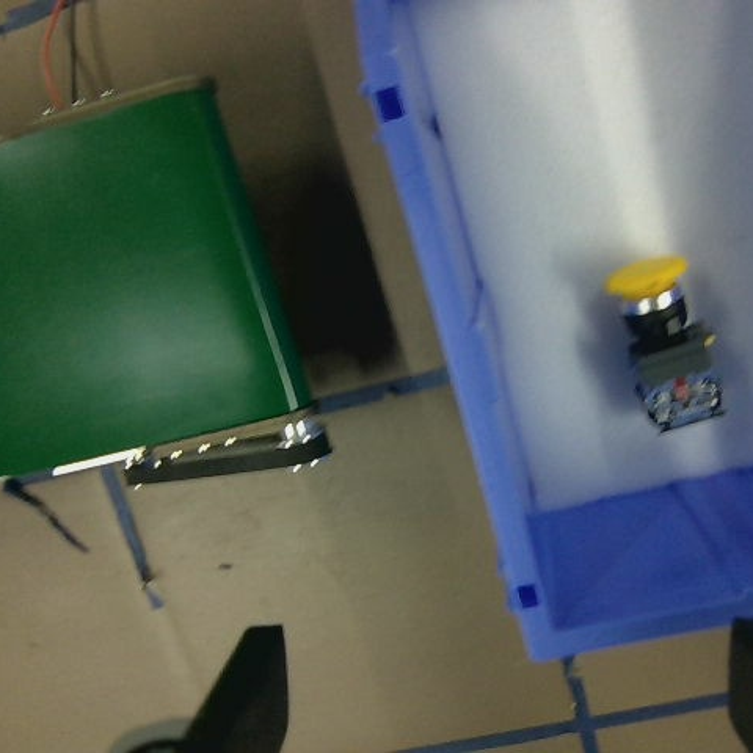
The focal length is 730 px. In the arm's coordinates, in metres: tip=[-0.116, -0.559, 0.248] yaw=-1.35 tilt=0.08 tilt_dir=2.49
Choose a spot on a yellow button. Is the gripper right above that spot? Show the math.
Yellow button: at (647, 278)
Going straight down, the gripper lands at: (501, 477)
Gap right in the picture ≈ 0.067 m
Gap up in the picture ≈ 0.071 m
Picture right, in the arm's axes = (cos(yaw), sin(yaw)) = (cos(-1.35), sin(-1.35)) = (0.219, -0.976)
Picture up, in the arm's axes = (-sin(yaw), cos(yaw)) = (0.976, 0.219)
Move = gap right × picture right + gap up × picture up = 0.067 × (0.219, -0.976) + 0.071 × (0.976, 0.219) = (0.084, -0.050) m
Target = tip + move = (-0.116, -0.559) + (0.084, -0.050) = (-0.032, -0.609) m
Length of the move = √(0.084² + (-0.050)²) = 0.098 m
Lined up (within 0.02 m)? 0.098 ≥ 0.02, so no
